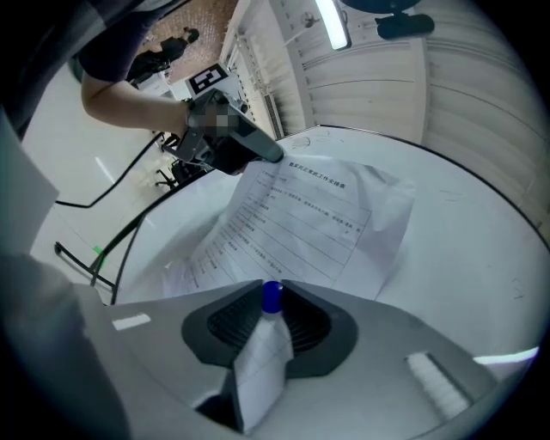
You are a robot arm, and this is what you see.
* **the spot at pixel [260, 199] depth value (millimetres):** 187
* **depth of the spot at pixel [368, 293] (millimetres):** 93
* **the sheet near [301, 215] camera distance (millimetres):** 158
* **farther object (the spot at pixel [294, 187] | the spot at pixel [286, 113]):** spot at pixel [286, 113]
